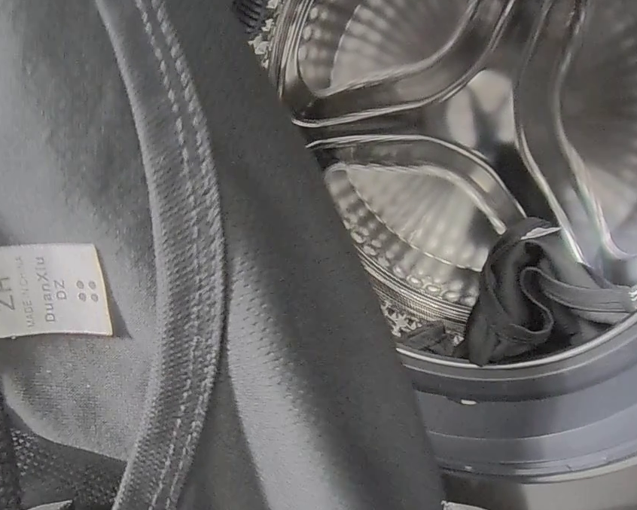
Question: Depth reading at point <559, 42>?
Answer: ~34.6 cm

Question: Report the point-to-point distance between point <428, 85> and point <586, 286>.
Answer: ~27.8 cm

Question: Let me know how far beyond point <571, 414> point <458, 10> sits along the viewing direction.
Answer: ~18.8 cm

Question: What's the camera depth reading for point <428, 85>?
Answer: ~41.4 cm

